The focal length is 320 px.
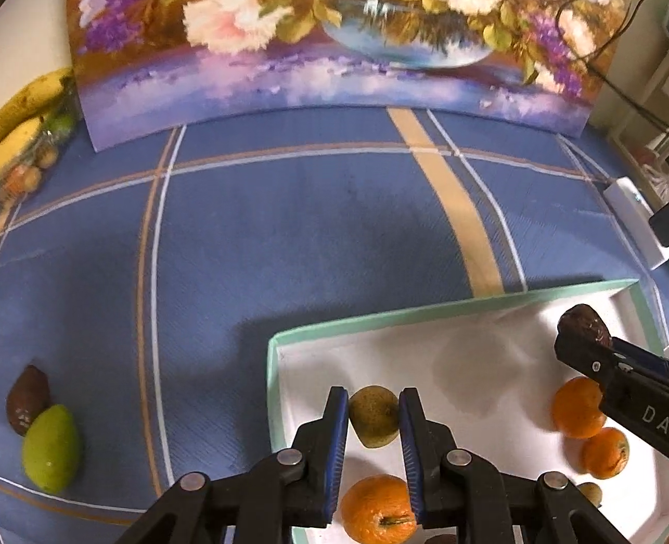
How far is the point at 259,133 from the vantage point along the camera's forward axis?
0.241 meters

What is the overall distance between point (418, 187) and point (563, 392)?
16.8 cm

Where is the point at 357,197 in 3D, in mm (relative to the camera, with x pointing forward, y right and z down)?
(209, 15, -50)

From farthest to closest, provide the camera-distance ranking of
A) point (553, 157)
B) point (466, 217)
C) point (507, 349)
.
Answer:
point (553, 157), point (466, 217), point (507, 349)

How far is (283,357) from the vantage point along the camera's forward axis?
14.6cm

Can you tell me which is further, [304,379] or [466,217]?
[466,217]

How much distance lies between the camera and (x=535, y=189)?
24.4 centimetres

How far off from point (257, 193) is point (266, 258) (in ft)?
0.173

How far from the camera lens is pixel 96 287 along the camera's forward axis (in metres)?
0.164

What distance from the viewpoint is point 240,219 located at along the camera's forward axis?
19.4cm

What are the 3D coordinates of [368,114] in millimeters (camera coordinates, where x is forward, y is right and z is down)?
(268, 27, -146)

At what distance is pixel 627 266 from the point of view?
219mm

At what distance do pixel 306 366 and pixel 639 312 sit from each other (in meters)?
0.269

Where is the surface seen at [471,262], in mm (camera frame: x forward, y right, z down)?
(191, 87, -7)

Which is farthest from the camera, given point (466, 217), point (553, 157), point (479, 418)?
point (553, 157)

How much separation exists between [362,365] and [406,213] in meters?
0.105

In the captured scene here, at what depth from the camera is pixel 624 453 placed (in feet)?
0.350

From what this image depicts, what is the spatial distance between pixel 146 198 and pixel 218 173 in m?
0.057

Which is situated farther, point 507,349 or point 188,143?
point 188,143

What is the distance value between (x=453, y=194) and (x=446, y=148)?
6.2 cm

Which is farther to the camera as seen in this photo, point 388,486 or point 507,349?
point 507,349

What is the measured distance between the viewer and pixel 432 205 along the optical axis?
211 millimetres

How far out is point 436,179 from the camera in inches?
8.85
